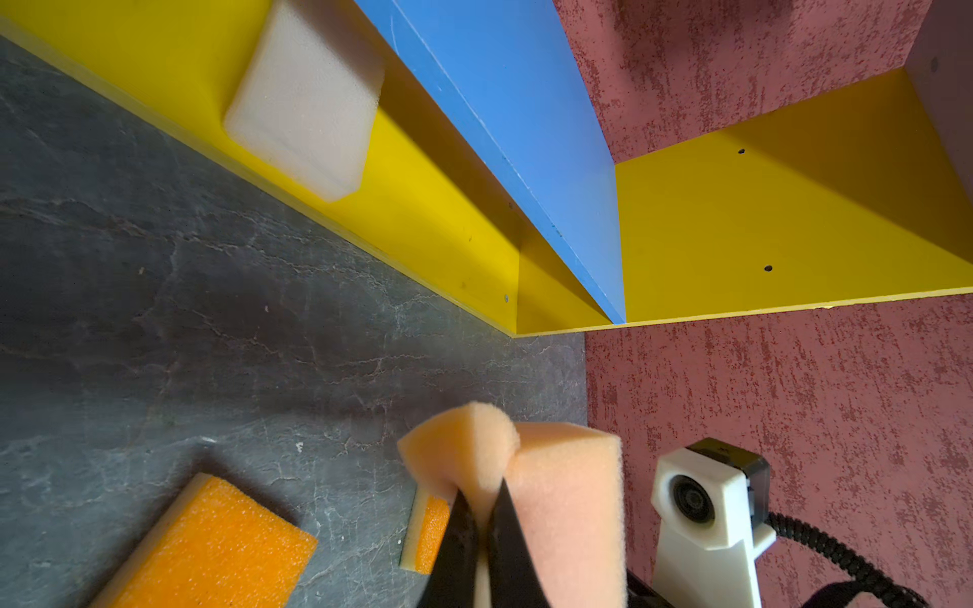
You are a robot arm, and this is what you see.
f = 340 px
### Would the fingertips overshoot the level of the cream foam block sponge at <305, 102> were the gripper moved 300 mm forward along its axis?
Yep

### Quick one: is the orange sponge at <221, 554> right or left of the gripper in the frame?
Left

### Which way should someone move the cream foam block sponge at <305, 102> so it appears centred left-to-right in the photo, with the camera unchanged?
Right

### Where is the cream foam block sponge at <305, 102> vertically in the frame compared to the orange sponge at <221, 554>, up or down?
Up

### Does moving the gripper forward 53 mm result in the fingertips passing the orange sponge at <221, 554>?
Yep

